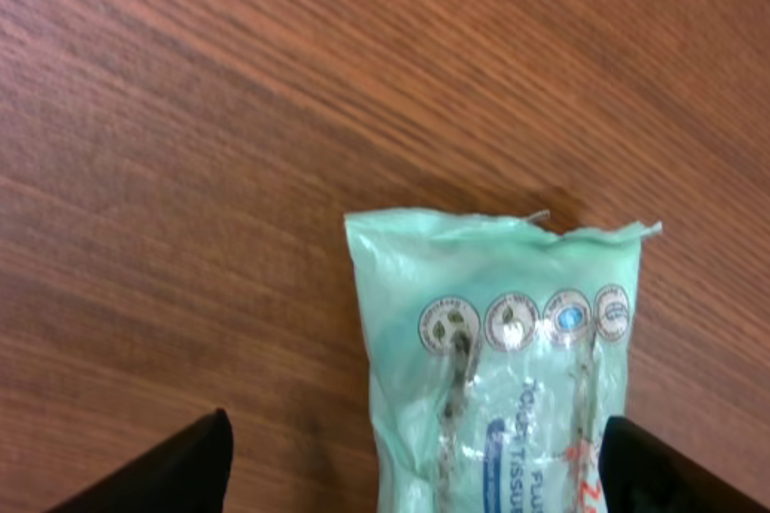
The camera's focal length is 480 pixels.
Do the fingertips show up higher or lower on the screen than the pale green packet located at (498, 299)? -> lower
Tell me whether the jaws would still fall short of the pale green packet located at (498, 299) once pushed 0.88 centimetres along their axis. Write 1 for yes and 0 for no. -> 1
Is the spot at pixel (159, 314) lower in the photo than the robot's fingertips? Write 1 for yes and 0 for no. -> 0
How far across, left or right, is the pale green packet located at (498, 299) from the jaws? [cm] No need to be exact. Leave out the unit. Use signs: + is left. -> -2
